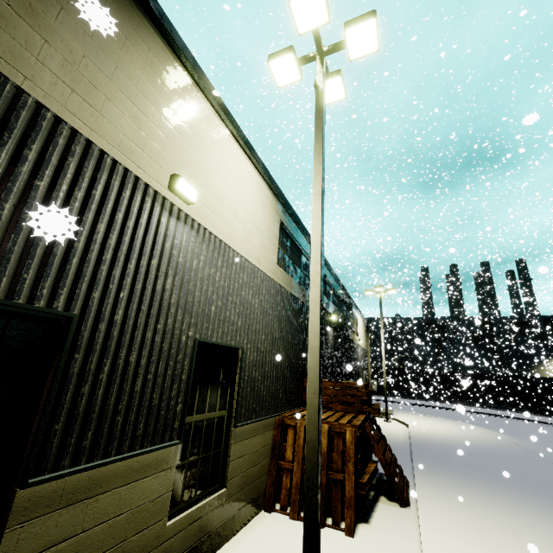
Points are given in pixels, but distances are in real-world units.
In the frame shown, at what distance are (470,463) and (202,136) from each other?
13.6 metres

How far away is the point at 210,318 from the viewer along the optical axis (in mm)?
4996

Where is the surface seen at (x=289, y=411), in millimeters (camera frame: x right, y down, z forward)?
(378, 3815, 7801)

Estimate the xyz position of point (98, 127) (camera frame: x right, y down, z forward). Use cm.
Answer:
(-213, -178, 330)

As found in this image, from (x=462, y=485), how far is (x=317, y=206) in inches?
357

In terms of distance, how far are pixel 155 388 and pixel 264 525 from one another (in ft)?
13.8

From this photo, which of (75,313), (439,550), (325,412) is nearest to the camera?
(75,313)

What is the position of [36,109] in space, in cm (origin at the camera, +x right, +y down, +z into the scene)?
(-237, -165, 273)

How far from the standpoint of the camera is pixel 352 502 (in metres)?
5.64

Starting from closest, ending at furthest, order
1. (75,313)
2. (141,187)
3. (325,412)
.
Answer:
(75,313)
(141,187)
(325,412)

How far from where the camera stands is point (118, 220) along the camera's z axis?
347 cm

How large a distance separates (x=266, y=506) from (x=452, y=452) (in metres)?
9.55

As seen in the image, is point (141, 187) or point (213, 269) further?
point (213, 269)

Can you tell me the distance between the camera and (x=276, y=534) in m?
5.32

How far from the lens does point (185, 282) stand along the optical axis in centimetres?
447

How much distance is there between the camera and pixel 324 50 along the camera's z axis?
6.21 m

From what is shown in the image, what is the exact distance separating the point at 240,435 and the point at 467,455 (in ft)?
35.7

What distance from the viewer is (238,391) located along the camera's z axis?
5605 millimetres

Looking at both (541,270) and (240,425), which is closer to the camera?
(541,270)

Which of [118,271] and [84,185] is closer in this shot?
[84,185]

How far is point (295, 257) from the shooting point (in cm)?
997

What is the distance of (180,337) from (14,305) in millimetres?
2139

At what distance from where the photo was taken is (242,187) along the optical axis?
6.43 meters
